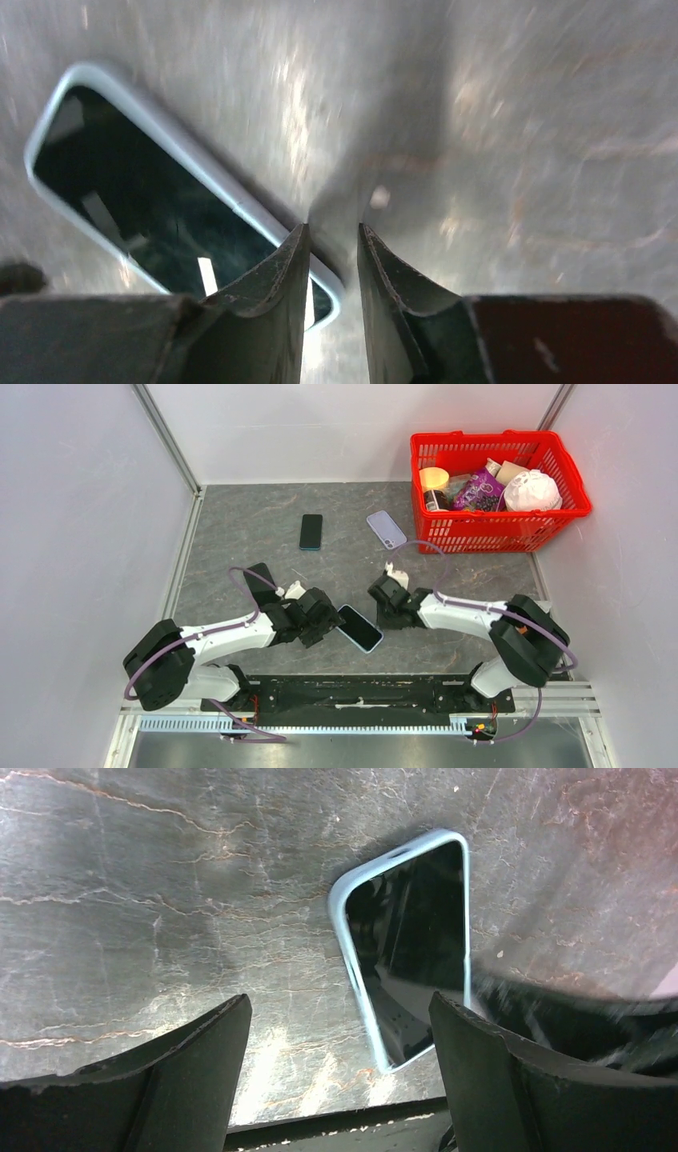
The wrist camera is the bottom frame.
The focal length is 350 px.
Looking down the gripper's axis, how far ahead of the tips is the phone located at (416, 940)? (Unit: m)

0.050 m

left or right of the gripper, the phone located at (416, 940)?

Right

